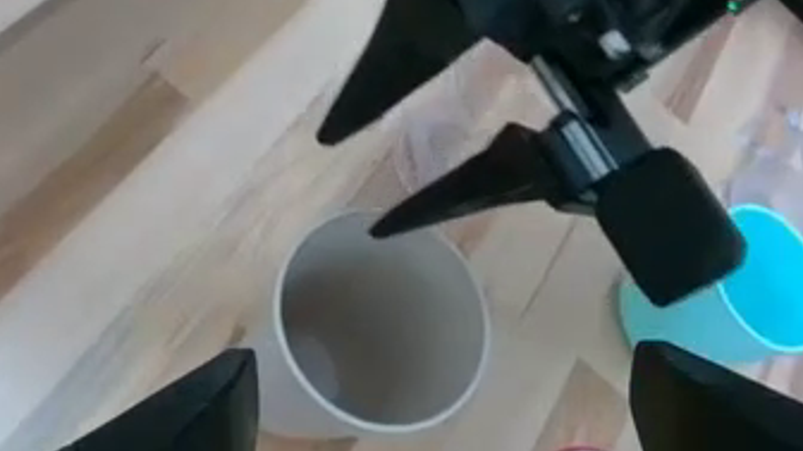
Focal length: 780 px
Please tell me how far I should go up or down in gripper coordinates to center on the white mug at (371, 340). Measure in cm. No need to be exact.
Shift 11 centimeters down.
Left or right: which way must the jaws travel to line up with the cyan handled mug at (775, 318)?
I'm going with right.
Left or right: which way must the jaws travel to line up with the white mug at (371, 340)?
I'm going with left.
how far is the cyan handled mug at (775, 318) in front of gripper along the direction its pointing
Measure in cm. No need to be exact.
Estimated 32 centimeters.
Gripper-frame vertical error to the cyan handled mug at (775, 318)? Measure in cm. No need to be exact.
The gripper should go 14 centimeters down.
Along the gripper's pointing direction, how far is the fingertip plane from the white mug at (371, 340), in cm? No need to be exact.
About 23 centimeters, forward only.
